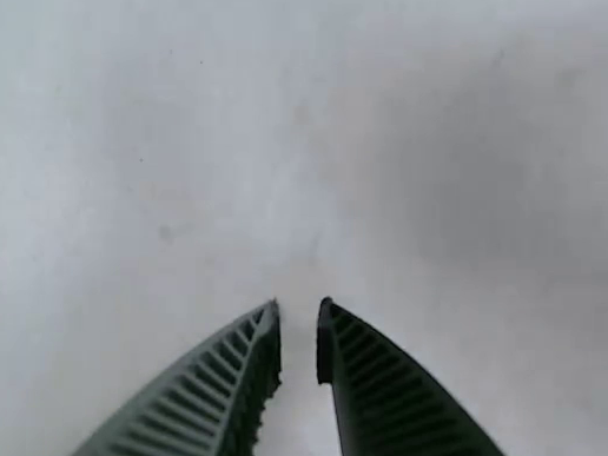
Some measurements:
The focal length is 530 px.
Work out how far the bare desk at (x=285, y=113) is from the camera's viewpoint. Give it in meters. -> 0.175 meters
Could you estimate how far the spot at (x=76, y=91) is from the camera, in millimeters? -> 198 millimeters
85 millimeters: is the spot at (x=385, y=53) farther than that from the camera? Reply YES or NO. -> YES
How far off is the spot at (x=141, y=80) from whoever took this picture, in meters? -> 0.192 meters
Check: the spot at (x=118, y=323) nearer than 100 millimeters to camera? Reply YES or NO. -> NO
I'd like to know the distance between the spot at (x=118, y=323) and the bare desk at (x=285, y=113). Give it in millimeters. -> 88 millimeters
